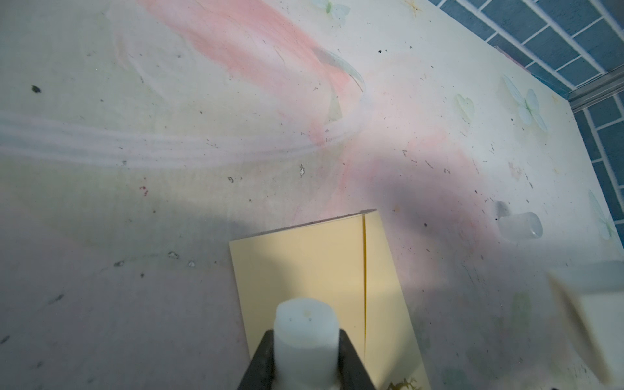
Query: How far is the spot at pixel (317, 368) from me, looking through this camera? (in inches) Return JSON.
Result: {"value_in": 2.7}
Query: Judging from the image, how far is the spot at pixel (317, 368) from the spot at pixel (473, 214)? (in inches) Return JSON.
Result: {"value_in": 9.1}
Query: Of the spot at pixel (349, 353) and the spot at pixel (473, 214), which one is farther from the camera? Return JSON.
Result: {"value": "spot at pixel (473, 214)"}
Query: Tell me how far into the scene the spot at pixel (230, 302) sits, measured from the camera. (in inches) Return JSON.
Result: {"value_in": 4.5}
Query: Which is nearer to us in this shot, the spot at pixel (332, 214) or the spot at pixel (111, 258)? Return JSON.
Result: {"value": "spot at pixel (111, 258)"}
Query: How far is the spot at pixel (307, 214) from me, looking through this camera? (in inches) Return JSON.
Result: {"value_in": 5.7}
Query: Could you work out the distance between the spot at pixel (111, 258) and the spot at pixel (307, 214)? (in inches) Return JSON.
Result: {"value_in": 4.0}
